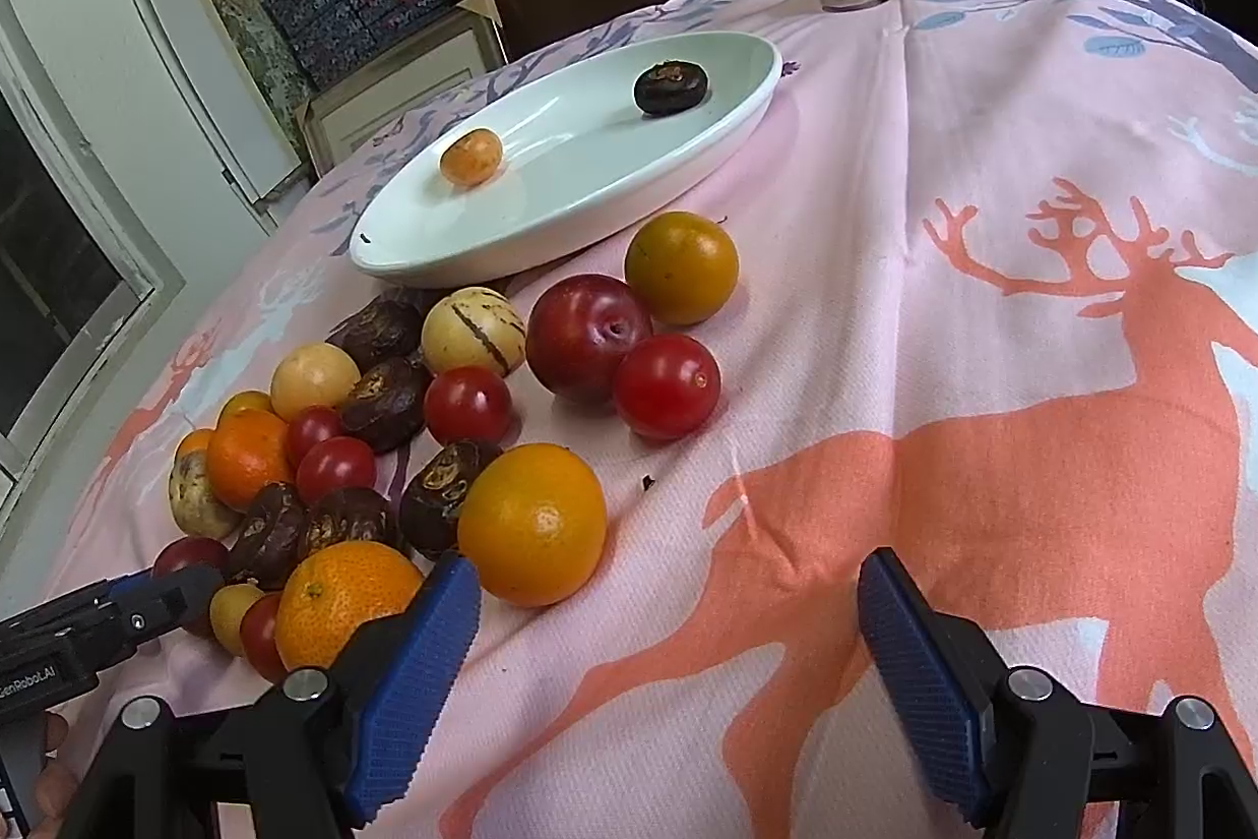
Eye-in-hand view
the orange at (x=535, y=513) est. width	36 mm
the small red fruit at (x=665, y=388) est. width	29 mm
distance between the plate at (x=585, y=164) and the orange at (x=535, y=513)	247 mm
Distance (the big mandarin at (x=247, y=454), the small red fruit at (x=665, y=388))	179 mm
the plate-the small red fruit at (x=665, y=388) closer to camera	the small red fruit
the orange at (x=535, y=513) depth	138 mm
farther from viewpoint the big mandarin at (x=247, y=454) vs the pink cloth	the big mandarin
